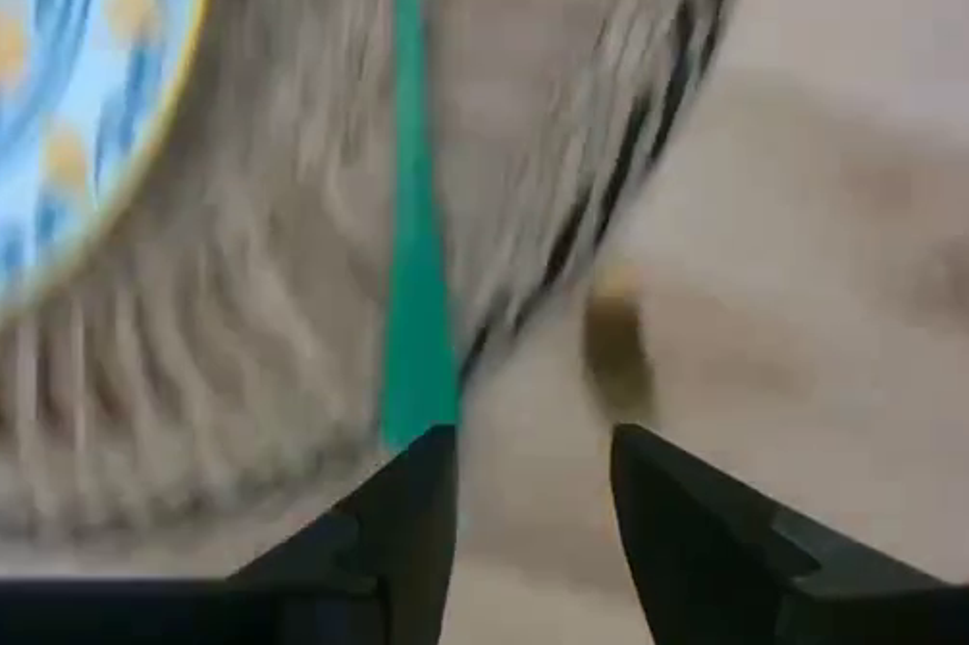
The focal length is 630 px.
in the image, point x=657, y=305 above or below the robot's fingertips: above
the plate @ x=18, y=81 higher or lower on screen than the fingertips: higher
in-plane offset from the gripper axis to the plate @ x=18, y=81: left: 11.3 centimeters and up: 6.1 centimeters
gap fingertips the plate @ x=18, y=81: 13.9 centimeters
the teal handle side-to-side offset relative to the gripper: left: 2.5 centimeters
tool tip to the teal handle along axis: 4.7 centimeters
